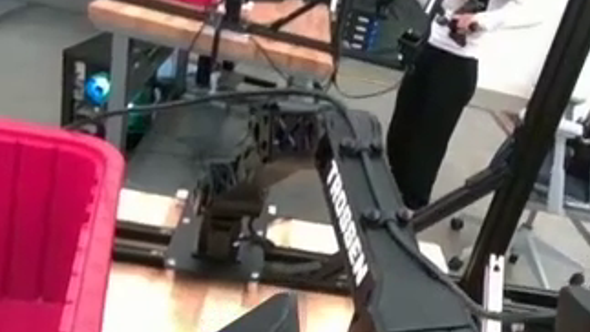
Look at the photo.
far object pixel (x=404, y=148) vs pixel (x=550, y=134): Pixel (x=404, y=148)
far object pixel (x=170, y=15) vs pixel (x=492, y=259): Pixel (x=170, y=15)
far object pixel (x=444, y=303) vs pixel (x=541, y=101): Pixel (x=541, y=101)
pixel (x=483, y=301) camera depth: 80.1 centimetres
